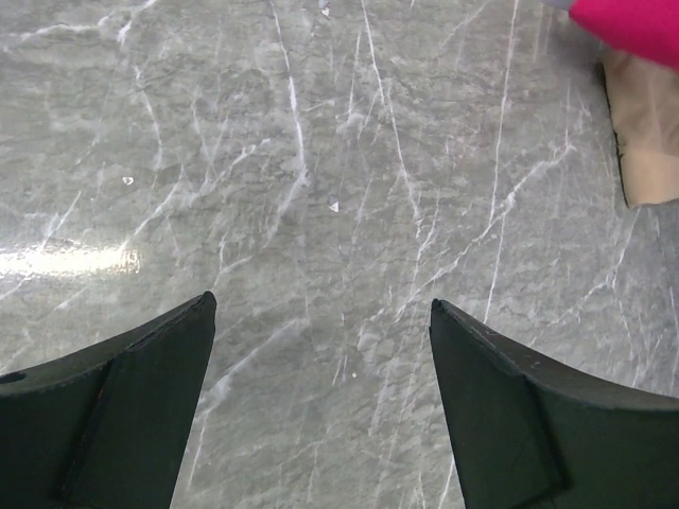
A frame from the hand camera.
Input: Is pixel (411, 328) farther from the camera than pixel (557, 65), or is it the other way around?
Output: Pixel (557, 65)
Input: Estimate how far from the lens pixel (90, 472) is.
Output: 3.0 in
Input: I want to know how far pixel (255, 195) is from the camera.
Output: 14.3 in
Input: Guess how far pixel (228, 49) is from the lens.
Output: 14.3 in
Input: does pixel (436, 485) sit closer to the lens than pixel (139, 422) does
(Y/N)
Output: N
